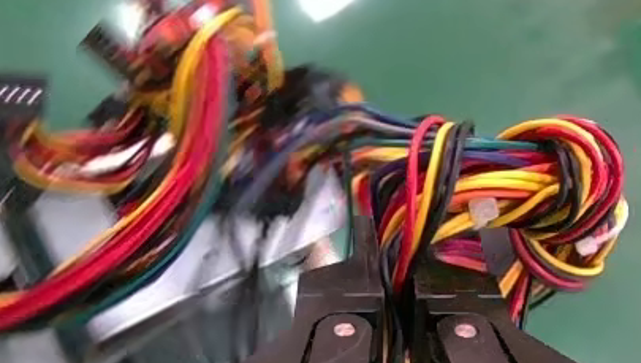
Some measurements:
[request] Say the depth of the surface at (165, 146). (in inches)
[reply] 10.1 inches
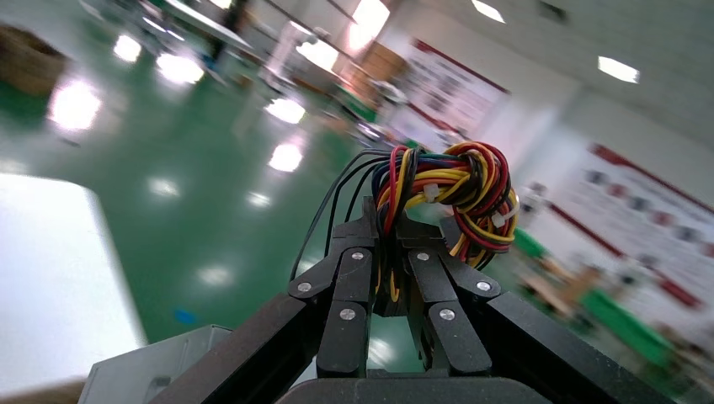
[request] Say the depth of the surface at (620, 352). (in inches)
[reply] 150.2 inches
